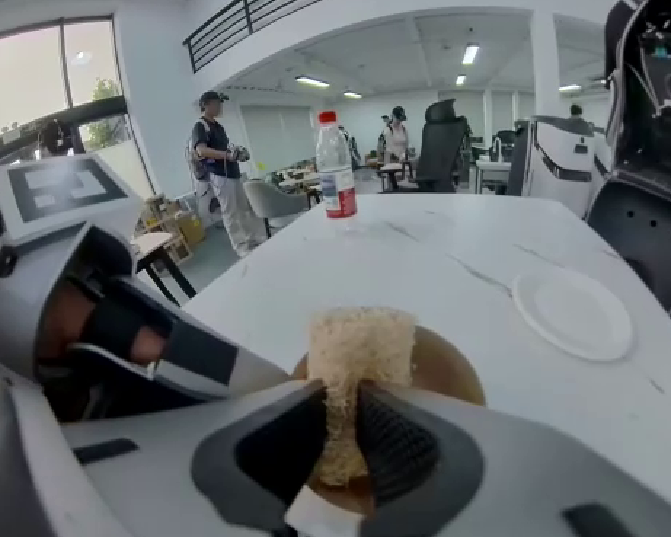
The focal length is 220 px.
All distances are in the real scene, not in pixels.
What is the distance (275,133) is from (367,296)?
589.6 centimetres

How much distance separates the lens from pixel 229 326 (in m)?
0.261

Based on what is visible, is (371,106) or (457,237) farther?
(371,106)

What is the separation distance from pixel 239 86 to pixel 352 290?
533.1 centimetres

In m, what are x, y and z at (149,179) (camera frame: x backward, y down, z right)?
(-2.894, -1.465, -3.088)

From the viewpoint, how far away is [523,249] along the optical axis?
0.939ft

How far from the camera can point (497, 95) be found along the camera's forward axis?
4.191 meters

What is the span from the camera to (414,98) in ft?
15.341

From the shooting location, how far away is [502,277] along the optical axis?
0.246m

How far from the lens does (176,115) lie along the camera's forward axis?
2.914 meters

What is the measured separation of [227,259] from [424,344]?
268.6 centimetres

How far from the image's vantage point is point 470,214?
0.423 meters

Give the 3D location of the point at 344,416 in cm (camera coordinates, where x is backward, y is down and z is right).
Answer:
(-9.1, 7.0, 0.4)

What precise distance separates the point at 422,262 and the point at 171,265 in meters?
0.994

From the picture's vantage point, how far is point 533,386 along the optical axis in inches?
5.01

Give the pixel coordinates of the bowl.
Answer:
(456, 366)

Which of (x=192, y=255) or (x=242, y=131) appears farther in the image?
(x=242, y=131)

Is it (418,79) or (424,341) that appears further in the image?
(418,79)
